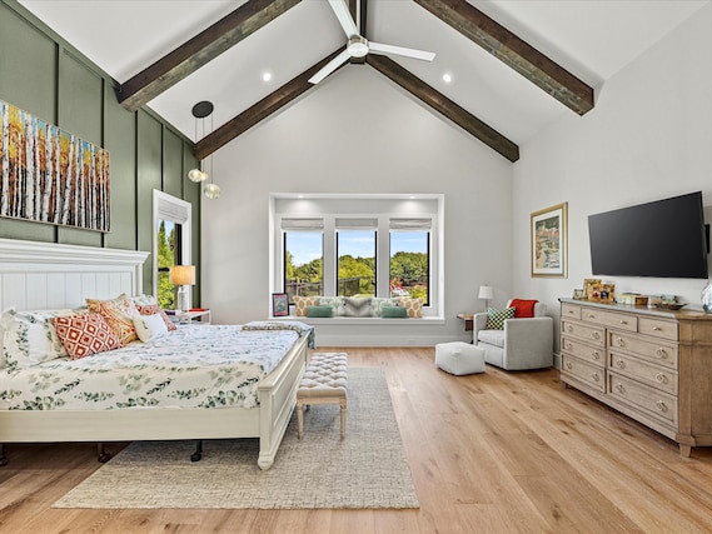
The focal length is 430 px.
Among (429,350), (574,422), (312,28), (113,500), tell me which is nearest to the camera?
(113,500)

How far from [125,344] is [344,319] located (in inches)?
147

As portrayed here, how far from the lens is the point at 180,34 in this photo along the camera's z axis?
4.29m

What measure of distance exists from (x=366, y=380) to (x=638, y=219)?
10.0ft

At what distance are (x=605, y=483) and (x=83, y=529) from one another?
9.19ft

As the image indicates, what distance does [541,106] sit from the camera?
5299 mm

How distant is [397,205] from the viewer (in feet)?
23.8

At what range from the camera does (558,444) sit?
3.03m

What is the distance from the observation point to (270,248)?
6.94 m

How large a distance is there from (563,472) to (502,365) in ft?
9.00

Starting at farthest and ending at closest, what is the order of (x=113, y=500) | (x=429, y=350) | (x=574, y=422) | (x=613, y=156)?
(x=429, y=350) > (x=613, y=156) > (x=574, y=422) > (x=113, y=500)

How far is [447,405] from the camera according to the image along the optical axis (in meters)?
3.93

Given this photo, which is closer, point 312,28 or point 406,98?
point 312,28

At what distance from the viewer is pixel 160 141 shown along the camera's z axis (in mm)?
5343

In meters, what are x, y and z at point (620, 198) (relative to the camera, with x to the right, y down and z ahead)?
(2.59, -0.67, 4.16)

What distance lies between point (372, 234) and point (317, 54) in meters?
2.87

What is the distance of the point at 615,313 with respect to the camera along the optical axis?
3533mm

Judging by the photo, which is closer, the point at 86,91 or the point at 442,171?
the point at 86,91

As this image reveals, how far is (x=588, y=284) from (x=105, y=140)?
5.01m

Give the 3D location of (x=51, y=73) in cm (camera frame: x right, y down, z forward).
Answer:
(-246, -157, 347)

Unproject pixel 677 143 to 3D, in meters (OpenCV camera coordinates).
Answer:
(2.58, -0.99, 3.40)

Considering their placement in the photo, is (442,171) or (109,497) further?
(442,171)

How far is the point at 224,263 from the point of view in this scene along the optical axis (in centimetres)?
681
